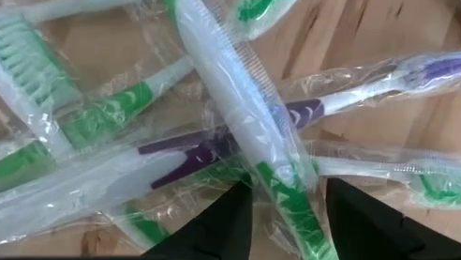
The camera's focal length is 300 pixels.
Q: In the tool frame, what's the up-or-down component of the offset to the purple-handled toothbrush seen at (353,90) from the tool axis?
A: Shift 32 mm up to line up.
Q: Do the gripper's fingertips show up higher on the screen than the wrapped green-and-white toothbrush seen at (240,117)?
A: No.
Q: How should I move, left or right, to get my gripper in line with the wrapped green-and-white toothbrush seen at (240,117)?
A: Left, I think.
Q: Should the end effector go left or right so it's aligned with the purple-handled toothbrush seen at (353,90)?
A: Pretty sure it's right.
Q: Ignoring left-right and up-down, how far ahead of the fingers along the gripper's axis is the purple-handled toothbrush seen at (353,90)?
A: That'd be 15 mm.
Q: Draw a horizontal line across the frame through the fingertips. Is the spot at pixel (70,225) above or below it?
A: The spot at pixel (70,225) appears below the fingertips in the frame.
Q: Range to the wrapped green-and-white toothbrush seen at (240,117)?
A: Somewhere near 93 mm.
